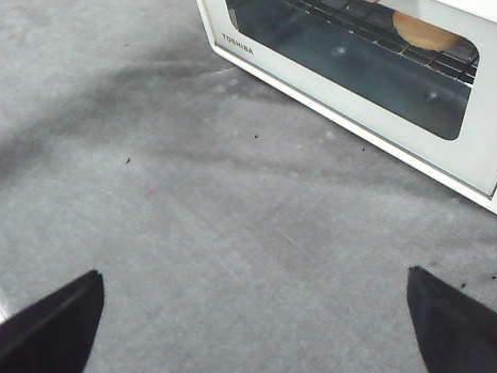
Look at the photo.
Counting only the direction the gripper points, the oven is ahead of the jaw tips by 190 millimeters.
The displacement from the fingertips to the bread in the end-effector frame is 102 millimeters right, 42 millimeters up and 223 millimeters forward.
Horizontally, the oven is offset from the gripper to the right.
